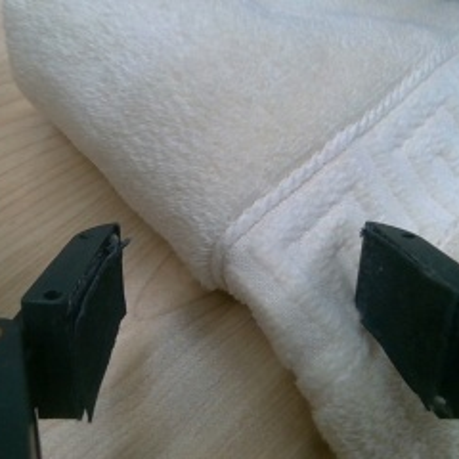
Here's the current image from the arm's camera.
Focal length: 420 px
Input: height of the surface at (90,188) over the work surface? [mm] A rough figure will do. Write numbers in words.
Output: zero millimetres
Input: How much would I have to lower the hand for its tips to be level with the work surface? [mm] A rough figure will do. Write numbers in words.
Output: thirty millimetres
